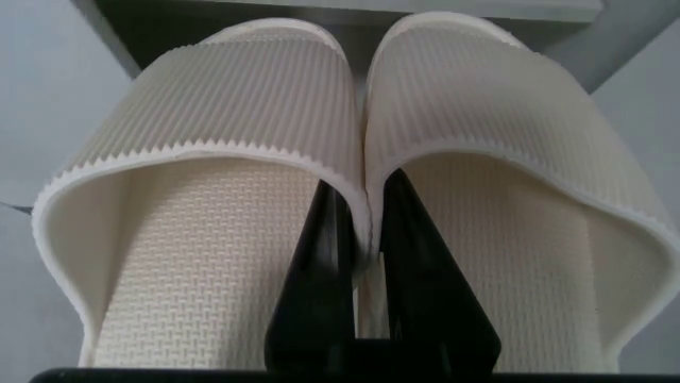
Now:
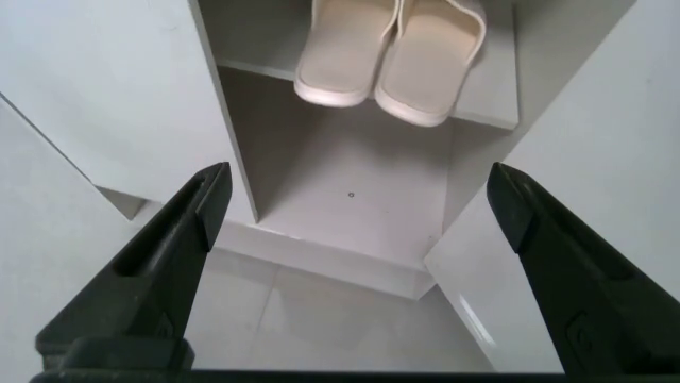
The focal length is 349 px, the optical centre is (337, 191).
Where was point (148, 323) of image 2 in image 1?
on the gripper
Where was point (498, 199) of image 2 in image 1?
on the gripper
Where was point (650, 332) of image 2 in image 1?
on the gripper
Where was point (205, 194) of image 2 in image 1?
on the gripper
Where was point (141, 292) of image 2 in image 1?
on the gripper
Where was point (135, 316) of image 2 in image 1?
on the gripper
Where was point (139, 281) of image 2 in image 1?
on the gripper
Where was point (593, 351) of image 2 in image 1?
on the gripper
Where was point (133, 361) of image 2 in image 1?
on the gripper
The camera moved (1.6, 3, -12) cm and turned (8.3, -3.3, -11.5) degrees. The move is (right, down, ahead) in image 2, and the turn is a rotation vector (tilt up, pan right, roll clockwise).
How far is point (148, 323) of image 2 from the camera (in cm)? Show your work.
In image 1: it moves with the camera, so can't triangulate
Depth ≈ 7.2 cm
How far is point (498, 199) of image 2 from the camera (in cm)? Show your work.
In image 1: it moves with the camera, so can't triangulate
Depth ≈ 11.9 cm
